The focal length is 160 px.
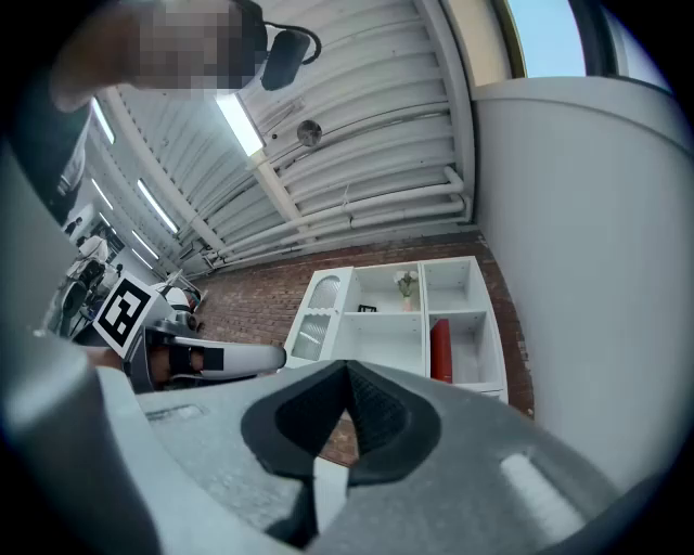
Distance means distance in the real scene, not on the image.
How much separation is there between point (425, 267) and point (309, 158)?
65.72 inches

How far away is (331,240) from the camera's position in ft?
6.067

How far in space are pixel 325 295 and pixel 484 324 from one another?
2.829ft

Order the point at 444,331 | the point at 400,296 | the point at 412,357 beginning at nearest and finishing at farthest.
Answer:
the point at 444,331
the point at 412,357
the point at 400,296

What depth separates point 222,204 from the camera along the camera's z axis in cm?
225.0

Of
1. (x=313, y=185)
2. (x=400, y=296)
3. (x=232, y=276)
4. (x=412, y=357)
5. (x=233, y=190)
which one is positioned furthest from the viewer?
(x=232, y=276)

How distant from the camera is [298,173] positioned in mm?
1715

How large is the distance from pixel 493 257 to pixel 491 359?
3.206 ft

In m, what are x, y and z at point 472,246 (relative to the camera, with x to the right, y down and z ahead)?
(1.107, -0.255, 1.247)

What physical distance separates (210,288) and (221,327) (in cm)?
159.0

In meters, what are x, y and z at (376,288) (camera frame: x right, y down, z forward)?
(0.206, 0.098, 1.155)

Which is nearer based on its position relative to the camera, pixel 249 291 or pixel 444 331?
pixel 444 331

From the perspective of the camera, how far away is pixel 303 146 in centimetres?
145.9

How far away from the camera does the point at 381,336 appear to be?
3.098ft

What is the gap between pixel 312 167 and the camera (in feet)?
5.379

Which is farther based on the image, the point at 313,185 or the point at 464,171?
the point at 313,185

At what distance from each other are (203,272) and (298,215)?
3.355m

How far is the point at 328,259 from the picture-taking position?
1866 mm

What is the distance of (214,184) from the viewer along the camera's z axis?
1982 mm

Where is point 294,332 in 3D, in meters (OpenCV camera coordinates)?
(-0.309, 0.330, 0.892)

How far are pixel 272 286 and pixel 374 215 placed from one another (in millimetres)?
1449

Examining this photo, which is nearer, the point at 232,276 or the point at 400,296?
the point at 400,296

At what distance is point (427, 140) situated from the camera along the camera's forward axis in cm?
118.9
